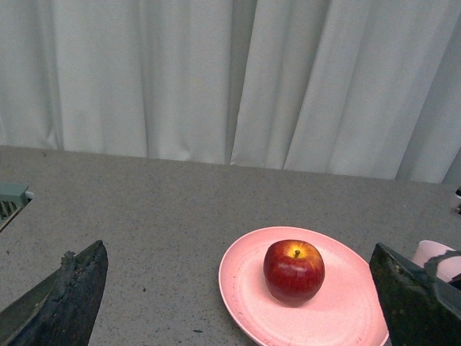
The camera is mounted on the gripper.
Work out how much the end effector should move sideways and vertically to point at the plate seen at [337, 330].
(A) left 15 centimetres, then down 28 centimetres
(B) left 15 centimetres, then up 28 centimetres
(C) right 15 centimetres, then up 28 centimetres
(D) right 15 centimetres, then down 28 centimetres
(D) right 15 centimetres, then down 28 centimetres
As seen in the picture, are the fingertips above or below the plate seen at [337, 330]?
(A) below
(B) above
(B) above
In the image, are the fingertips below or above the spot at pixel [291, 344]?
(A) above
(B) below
(A) above
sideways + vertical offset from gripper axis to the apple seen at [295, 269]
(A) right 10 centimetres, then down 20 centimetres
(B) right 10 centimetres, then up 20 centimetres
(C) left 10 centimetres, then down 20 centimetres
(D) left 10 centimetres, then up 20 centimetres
(A) right 10 centimetres, then down 20 centimetres
